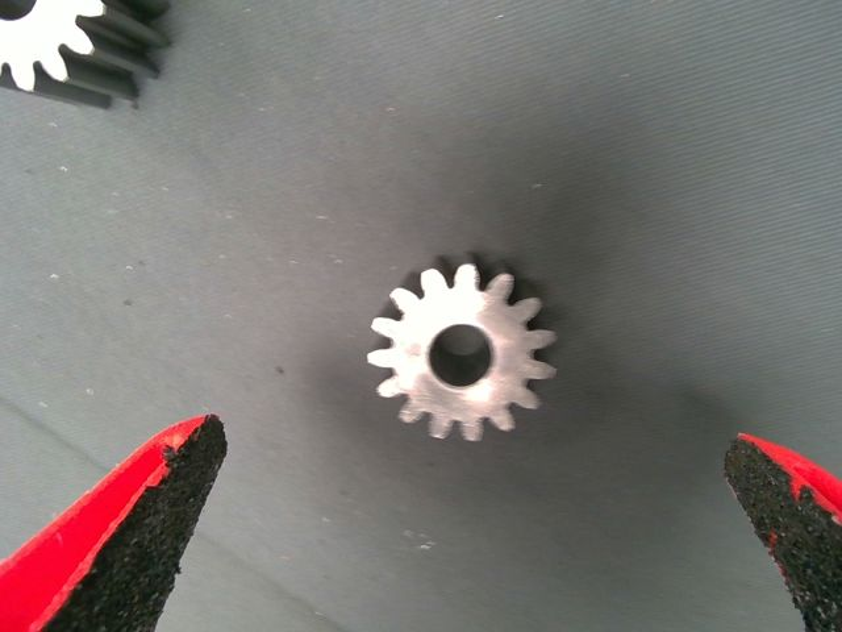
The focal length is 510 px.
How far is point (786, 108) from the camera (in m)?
0.119
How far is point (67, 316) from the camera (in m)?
0.143
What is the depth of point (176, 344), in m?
0.143
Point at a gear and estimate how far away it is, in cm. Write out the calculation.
Pixel: (449, 319)
Edge pixels: (370, 352), (532, 352)
Size in the image = 532 - 370 = 162 px
True size ~ 3.6 cm
Distance = focal length * true size / size in the image = 510 * 3.6 / 162 = 11.3 cm
